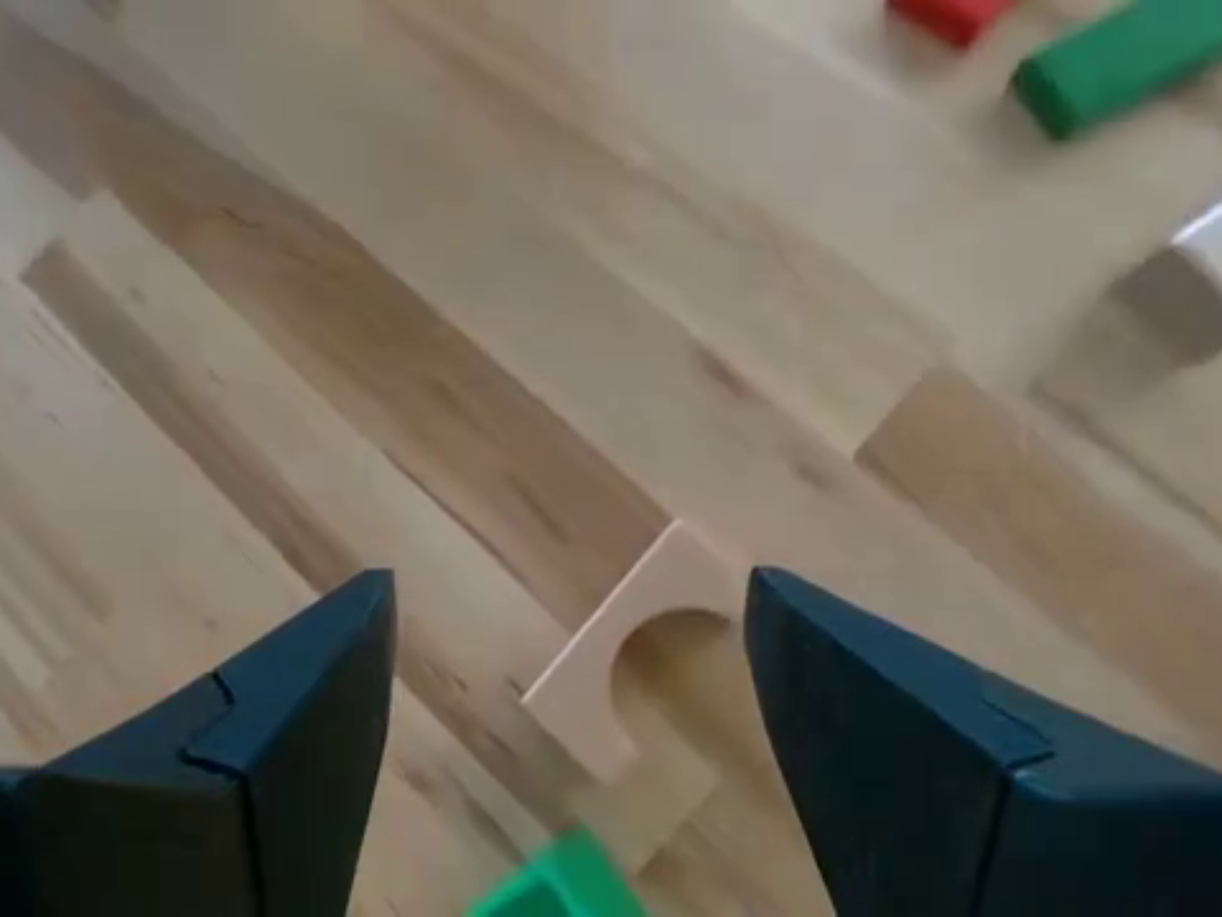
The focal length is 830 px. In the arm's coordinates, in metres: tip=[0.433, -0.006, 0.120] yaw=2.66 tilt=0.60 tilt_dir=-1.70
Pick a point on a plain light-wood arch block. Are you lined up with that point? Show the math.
Plain light-wood arch block: pixel (681, 576)
Spot straight below the gripper: (639, 615)
Offset right in the picture ~ 0.010 m
Offset up in the picture ~ 0.009 m
Picture right, in the arm's axes = (cos(yaw), sin(yaw)) = (cos(2.66), sin(2.66)) = (-0.886, 0.463)
Picture up, in the arm's axes = (-sin(yaw), cos(yaw)) = (-0.463, -0.886)
Move = offset right * picture right + offset up * picture up = 0.010 * (-0.886, 0.463) + 0.009 * (-0.463, -0.886) = (-0.013, -0.003) m
Target = tip + move = (0.433, -0.006) + (-0.013, -0.003) = (0.420, -0.009) m
Length of the move = sqrt((-0.013)**2 + (-0.003)**2) = 0.013 m
Lined up (within 0.02 m)? 0.013 < 0.02, so yes
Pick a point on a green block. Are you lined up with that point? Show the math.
Green block: pixel (1123, 59)
Spot straight below the gripper: (639, 615)
Offset right in the picture ~ 0.132 m
Offset up in the picture ~ 0.148 m
Picture right, in the arm's axes = (cos(yaw), sin(yaw)) = (cos(2.66), sin(2.66)) = (-0.886, 0.463)
Picture up, in the arm's axes = (-sin(yaw), cos(yaw)) = (-0.463, -0.886)
Move = offset right * picture right + offset up * picture up = 0.132 * (-0.886, 0.463) + 0.148 * (-0.463, -0.886) = (-0.185, -0.070) m
Target = tip + move = (0.433, -0.006) + (-0.185, -0.070) = (0.248, -0.076) m
Length of the move = sqrt((-0.185)**2 + (-0.070)**2) = 0.198 m
Lined up (within 0.02 m)? 0.198 >= 0.02, so no
